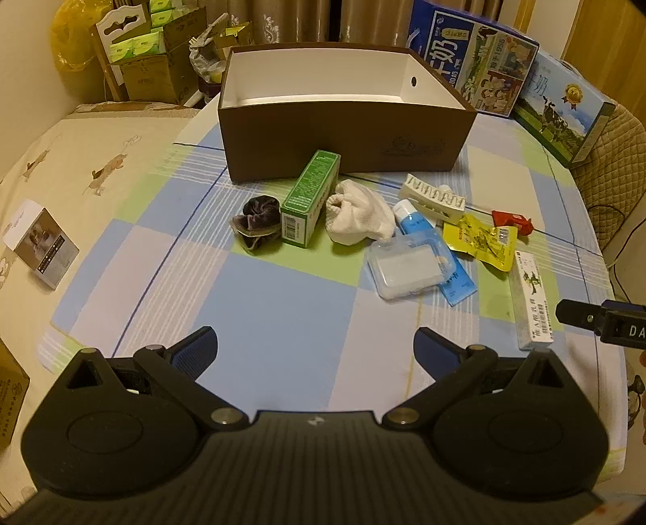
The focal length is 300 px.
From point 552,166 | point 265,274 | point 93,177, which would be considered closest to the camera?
point 265,274

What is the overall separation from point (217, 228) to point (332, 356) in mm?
200

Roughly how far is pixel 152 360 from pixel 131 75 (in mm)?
1367

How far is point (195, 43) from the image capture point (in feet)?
2.960

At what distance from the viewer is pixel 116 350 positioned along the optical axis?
0.252 metres

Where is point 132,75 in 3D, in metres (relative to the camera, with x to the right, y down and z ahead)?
(-0.772, -0.761, 0.921)

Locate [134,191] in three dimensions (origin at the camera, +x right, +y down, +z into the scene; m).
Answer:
(-0.269, -0.096, 0.381)

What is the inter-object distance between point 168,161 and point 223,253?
8.39 inches

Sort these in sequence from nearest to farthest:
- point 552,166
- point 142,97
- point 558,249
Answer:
1. point 558,249
2. point 552,166
3. point 142,97

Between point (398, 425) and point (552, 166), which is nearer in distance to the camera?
point (398, 425)

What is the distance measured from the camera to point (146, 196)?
0.376 metres

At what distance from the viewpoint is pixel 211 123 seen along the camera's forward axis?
475 millimetres

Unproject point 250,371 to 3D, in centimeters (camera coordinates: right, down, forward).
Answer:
(-6.0, 10.5, 25.8)

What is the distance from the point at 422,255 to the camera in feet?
1.085

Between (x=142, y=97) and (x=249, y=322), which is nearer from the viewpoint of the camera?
(x=249, y=322)

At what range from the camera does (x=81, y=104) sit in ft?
3.579

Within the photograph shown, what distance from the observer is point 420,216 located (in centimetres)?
34.7

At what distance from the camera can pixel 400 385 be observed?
257mm

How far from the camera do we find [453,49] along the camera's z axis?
43.5 centimetres

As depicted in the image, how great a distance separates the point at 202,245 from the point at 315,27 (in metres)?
1.507

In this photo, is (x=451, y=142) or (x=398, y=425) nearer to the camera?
(x=398, y=425)

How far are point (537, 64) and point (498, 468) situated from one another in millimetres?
779

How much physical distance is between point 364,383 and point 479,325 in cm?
14.7
